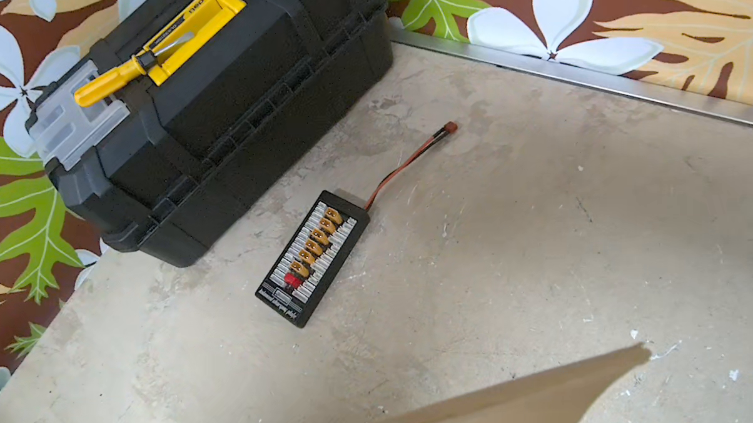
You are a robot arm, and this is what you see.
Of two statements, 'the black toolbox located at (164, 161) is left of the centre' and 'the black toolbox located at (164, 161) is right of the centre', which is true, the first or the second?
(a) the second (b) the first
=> b
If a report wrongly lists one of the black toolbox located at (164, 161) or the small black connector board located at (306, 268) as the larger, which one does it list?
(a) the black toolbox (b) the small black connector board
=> b
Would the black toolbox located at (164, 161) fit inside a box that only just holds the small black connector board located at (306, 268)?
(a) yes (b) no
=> b
